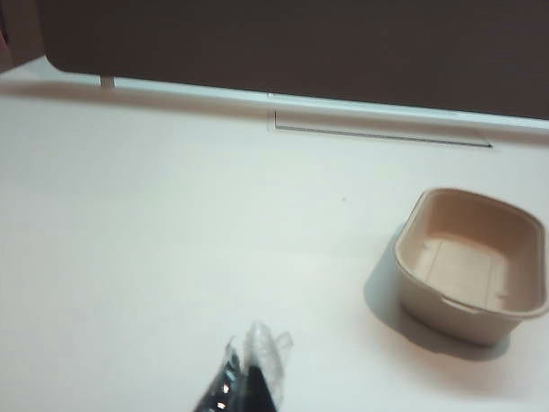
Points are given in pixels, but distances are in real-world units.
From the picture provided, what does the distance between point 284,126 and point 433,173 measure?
24.8 centimetres

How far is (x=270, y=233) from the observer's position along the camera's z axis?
1.326 ft

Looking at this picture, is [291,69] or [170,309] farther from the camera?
[291,69]

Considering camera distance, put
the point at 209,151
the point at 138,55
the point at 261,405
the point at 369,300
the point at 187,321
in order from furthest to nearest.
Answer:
the point at 138,55, the point at 209,151, the point at 369,300, the point at 187,321, the point at 261,405

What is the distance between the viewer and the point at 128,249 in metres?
0.362

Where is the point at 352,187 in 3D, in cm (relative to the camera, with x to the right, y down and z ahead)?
(9.8, -2.3, 50.9)

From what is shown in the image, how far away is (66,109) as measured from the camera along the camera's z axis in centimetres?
64.4

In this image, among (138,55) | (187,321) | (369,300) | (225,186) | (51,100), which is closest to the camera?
(187,321)

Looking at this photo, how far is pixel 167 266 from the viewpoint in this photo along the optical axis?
0.347 meters

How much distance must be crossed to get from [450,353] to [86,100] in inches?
25.95

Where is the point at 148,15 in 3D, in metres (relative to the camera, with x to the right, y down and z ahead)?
(-0.210, -0.317, 0.686)

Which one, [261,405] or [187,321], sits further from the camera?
[187,321]

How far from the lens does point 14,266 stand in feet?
1.081

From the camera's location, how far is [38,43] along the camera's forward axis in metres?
0.847

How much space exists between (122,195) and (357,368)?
11.78 inches

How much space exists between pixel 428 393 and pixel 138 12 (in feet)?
2.265

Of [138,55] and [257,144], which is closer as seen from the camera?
[257,144]

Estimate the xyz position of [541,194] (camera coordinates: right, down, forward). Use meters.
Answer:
(0.359, -0.015, 0.544)

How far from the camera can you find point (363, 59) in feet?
2.392

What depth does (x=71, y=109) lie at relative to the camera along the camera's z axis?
25.44 inches

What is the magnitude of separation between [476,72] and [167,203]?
0.622 m

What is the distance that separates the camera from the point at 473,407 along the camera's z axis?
0.257 meters

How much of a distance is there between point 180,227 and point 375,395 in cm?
23.1
